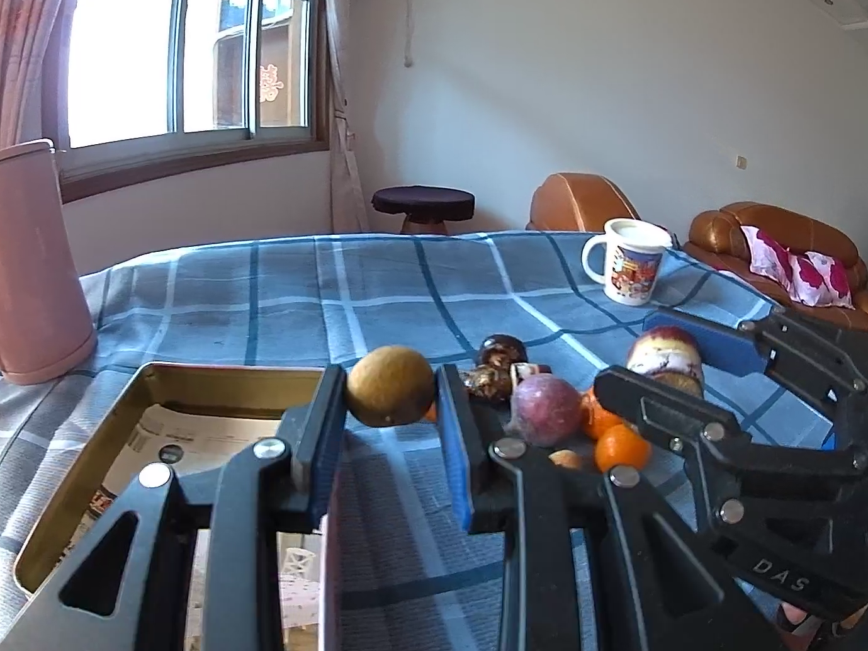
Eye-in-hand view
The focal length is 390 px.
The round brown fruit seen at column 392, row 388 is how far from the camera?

4.1 inches

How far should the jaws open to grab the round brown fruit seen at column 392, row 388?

1.0 inches

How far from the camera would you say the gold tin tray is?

9.8 inches

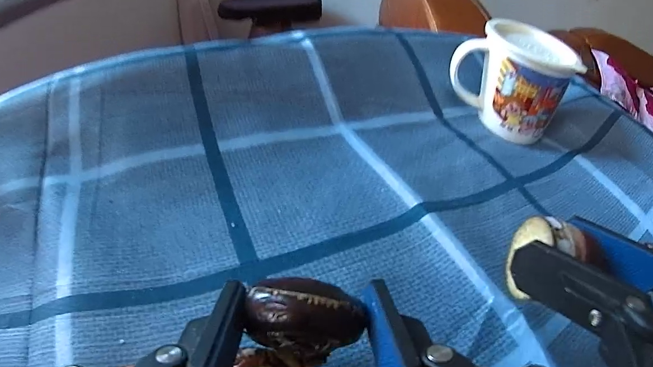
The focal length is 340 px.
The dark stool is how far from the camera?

64.6 inches

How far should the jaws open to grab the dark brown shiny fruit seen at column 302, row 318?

1.4 inches

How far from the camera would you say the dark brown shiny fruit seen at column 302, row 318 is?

3.8 inches

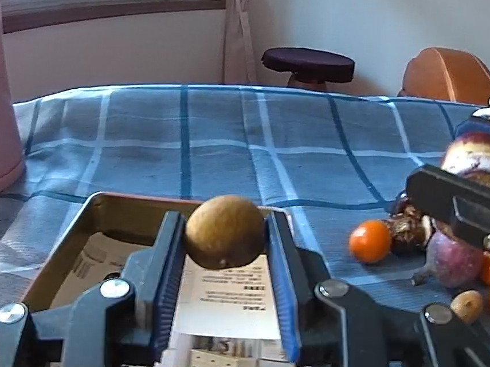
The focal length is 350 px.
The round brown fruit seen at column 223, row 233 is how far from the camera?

4.1 inches

